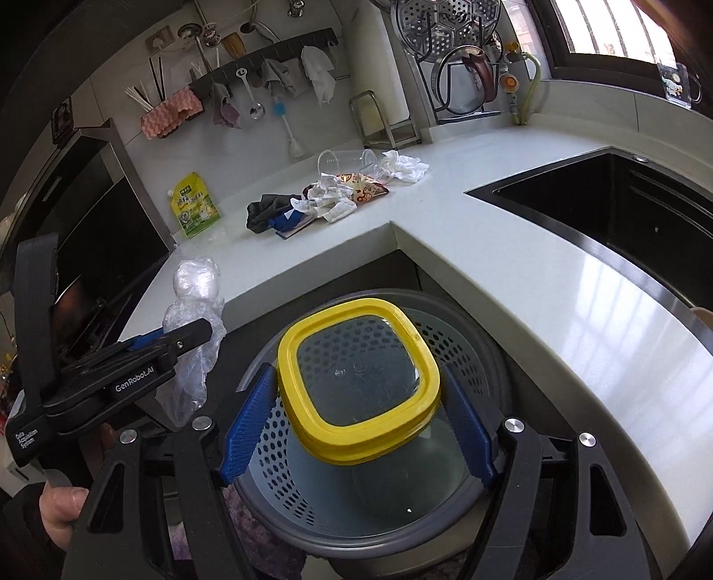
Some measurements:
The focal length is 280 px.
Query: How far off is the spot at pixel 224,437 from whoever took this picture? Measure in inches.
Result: Maybe 3 inches.
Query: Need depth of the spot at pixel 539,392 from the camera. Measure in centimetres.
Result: It's 15 centimetres away.
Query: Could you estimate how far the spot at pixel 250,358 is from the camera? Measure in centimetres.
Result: Around 33 centimetres.
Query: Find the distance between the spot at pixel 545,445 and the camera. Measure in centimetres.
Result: The camera is 6 centimetres from the spot at pixel 545,445.
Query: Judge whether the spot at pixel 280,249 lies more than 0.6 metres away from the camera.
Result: no
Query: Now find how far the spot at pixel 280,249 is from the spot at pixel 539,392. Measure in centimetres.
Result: It's about 32 centimetres.
